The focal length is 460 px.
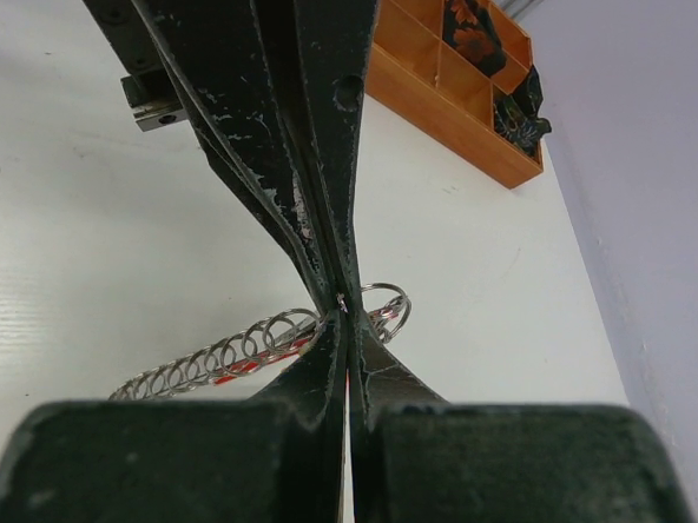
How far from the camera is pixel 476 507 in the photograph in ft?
0.097

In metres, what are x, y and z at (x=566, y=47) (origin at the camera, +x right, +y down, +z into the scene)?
(0.328, -0.323, 0.686)

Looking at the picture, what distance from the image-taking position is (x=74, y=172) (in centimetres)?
28.5

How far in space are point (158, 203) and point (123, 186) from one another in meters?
0.023

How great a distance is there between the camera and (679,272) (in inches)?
21.53

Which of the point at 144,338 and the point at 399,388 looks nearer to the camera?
the point at 399,388

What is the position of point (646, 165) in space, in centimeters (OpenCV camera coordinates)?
(38.4, -12.4, 58.4)

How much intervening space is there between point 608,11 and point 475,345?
532 millimetres

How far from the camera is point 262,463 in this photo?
3.2 cm

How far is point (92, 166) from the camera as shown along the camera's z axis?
11.49 inches

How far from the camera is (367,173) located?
17.21 inches

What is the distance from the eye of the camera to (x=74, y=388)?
0.803ft

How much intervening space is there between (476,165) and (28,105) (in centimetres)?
44.1

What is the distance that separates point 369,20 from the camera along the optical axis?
0.338 feet

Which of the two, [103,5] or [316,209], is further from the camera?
[316,209]

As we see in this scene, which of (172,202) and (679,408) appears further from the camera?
(679,408)

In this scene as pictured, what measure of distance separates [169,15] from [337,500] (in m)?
0.088

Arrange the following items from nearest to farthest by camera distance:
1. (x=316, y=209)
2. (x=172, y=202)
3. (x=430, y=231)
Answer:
(x=316, y=209)
(x=172, y=202)
(x=430, y=231)

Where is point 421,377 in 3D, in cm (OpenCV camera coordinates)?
(6.1, 9.7, 38.4)

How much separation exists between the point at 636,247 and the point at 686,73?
218 mm

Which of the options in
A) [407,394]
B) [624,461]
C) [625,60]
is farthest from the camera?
[625,60]

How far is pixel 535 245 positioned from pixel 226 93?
1.740 feet

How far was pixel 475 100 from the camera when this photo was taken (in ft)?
1.800
